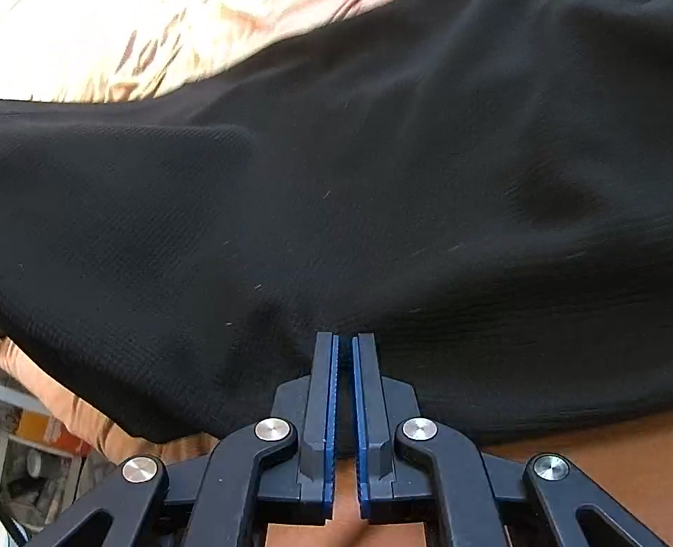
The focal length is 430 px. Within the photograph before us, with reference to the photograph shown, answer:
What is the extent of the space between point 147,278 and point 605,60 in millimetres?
191

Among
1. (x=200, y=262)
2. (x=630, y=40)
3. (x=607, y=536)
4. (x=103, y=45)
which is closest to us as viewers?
(x=607, y=536)

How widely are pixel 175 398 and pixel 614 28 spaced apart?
8.13 inches

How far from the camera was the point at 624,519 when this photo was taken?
2.06 inches

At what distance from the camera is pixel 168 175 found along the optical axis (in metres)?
0.181

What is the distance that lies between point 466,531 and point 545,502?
0.015 metres

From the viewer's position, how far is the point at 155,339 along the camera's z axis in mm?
149

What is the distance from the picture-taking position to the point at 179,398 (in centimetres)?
14.2

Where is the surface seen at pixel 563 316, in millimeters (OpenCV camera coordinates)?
(67, 14, 119)

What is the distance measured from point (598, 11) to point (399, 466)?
0.165 m

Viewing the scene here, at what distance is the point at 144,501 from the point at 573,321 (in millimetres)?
118

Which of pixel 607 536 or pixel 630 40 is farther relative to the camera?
pixel 630 40

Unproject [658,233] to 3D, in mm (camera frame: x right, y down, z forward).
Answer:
(87, -9, 96)

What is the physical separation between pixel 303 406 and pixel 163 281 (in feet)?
0.315

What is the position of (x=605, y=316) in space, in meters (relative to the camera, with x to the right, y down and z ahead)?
(0.078, 0.014, 0.111)

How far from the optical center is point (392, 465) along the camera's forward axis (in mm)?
76

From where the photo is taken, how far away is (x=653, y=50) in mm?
111

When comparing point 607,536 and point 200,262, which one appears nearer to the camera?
point 607,536

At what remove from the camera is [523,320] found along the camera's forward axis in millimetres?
124

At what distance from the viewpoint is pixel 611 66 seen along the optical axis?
4.73 inches

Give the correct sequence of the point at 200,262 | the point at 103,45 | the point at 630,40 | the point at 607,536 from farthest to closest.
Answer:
the point at 103,45 > the point at 200,262 > the point at 630,40 > the point at 607,536

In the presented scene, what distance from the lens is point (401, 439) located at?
0.078m
